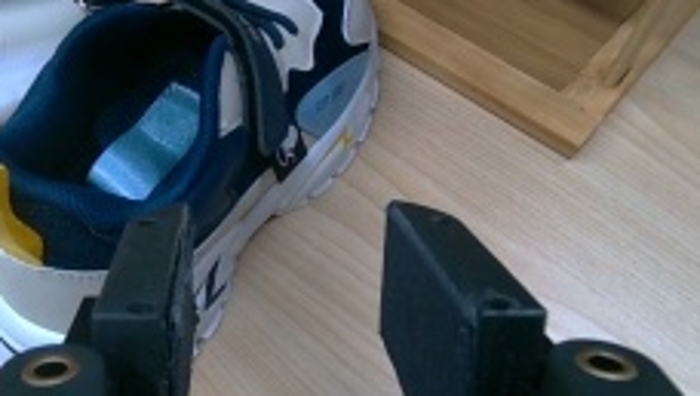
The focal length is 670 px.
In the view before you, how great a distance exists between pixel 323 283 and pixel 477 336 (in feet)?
0.619

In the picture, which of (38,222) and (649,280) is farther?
(649,280)

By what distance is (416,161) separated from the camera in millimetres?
294

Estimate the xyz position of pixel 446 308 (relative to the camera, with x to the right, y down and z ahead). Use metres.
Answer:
(0.011, 0.013, 0.081)

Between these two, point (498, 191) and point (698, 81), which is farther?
point (698, 81)

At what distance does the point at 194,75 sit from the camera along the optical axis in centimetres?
23.5

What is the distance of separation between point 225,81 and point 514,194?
0.463 feet

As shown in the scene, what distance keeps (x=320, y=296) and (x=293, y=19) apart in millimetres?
106

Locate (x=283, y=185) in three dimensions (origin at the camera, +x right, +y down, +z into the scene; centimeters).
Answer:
(-2.6, -0.5, 25.3)

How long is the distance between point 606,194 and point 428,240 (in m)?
0.221

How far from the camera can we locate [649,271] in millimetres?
276

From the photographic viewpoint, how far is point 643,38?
28.8cm

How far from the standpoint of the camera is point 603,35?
33.2 centimetres

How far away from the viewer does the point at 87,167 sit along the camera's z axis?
0.214m

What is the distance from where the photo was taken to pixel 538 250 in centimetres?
27.6

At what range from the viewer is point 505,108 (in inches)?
11.97

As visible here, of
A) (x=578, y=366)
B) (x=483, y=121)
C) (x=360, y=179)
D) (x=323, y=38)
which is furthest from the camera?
(x=483, y=121)

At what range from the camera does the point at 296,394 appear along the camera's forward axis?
9.38 inches

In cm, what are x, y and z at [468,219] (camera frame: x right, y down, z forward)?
(4.6, 0.9, 28.1)

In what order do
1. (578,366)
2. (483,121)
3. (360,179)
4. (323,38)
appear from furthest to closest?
(483,121), (360,179), (323,38), (578,366)

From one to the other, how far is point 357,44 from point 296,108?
0.178ft

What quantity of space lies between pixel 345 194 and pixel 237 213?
6.6cm

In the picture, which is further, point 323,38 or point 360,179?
point 360,179
